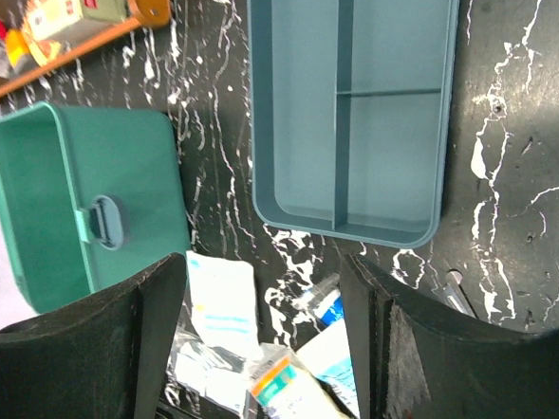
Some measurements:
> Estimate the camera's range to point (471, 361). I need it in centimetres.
Approximately 5.2 cm
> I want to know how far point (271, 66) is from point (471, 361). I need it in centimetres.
Approximately 31.0 cm
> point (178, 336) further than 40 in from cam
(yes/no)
No
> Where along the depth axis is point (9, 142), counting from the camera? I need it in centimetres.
Approximately 40.0 cm
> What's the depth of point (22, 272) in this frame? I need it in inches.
Approximately 16.8 in
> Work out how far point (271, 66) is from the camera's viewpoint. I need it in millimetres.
Approximately 324 mm
